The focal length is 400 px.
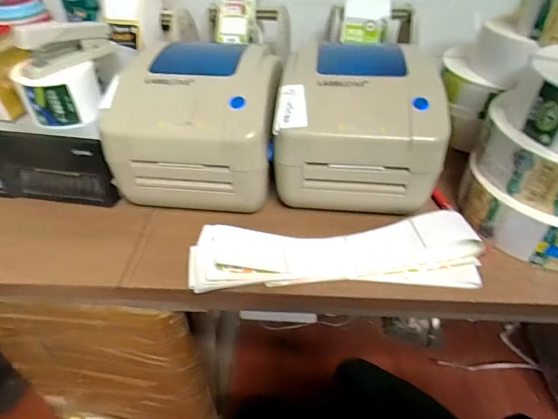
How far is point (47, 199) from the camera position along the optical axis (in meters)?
0.57

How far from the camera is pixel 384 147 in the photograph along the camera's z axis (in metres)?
0.45

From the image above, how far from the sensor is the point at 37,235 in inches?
20.54

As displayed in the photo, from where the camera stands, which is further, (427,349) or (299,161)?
(427,349)

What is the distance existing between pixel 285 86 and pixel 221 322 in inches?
34.50

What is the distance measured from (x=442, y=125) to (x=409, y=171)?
0.200ft

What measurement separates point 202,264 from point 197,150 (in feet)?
0.42

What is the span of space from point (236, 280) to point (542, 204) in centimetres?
35.4

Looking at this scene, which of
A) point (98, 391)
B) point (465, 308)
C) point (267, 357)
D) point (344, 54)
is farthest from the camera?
point (267, 357)

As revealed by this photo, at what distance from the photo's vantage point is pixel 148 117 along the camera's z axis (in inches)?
17.77

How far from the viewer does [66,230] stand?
1.727 ft

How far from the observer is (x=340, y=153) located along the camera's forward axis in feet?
1.49

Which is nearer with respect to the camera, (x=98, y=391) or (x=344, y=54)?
(x=344, y=54)

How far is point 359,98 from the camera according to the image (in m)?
0.46

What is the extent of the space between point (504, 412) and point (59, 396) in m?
1.08

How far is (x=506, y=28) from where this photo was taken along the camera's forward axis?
0.58 meters

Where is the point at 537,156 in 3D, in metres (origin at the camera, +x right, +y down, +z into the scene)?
(0.279, -0.057, 0.426)

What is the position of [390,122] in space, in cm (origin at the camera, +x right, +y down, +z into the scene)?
(12.5, -9.7, 44.3)

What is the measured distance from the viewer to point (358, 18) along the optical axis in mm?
695

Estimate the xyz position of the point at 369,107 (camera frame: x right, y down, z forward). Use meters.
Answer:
(0.105, -0.117, 0.455)

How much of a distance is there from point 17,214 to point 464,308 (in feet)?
1.95

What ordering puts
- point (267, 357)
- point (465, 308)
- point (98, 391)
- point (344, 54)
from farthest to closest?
point (267, 357)
point (98, 391)
point (344, 54)
point (465, 308)
